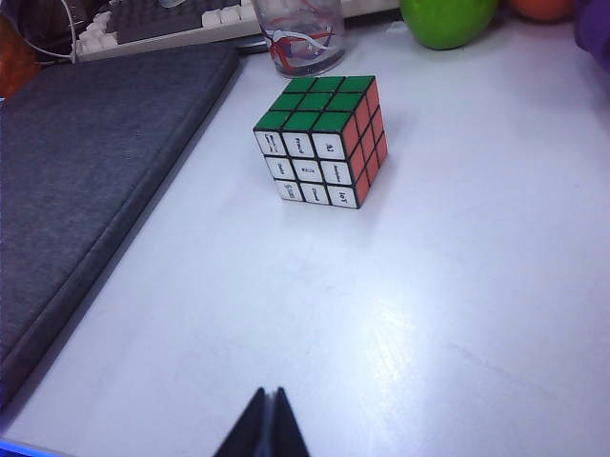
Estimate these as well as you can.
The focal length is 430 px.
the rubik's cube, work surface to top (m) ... 0.06
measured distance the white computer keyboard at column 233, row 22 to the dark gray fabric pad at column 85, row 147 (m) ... 0.21
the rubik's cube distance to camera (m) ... 0.24
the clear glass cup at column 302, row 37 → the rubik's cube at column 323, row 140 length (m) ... 0.19
